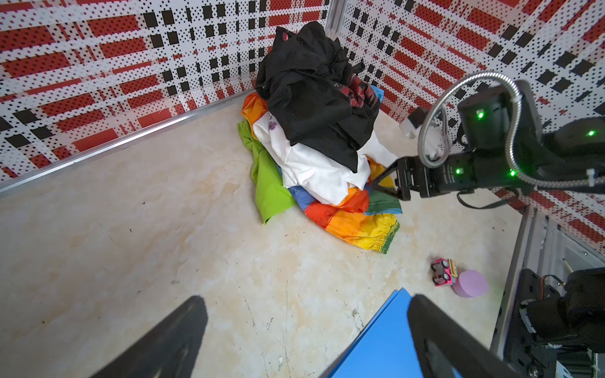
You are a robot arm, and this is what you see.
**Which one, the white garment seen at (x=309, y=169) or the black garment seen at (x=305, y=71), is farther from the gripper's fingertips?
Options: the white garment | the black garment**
the black garment

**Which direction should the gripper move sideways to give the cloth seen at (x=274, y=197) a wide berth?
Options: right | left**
right

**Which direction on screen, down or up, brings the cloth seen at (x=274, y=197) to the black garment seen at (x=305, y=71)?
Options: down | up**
up

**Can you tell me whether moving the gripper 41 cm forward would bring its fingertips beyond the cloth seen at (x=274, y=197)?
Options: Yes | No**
Yes

